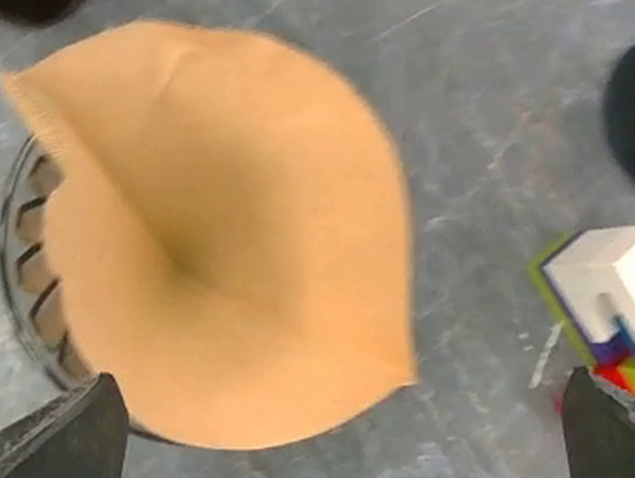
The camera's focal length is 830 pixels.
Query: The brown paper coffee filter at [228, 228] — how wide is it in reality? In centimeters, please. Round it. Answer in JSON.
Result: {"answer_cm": 9}
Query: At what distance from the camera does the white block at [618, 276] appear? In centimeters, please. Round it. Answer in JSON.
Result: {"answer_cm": 37}
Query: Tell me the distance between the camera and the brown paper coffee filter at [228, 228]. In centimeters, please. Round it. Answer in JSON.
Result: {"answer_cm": 27}
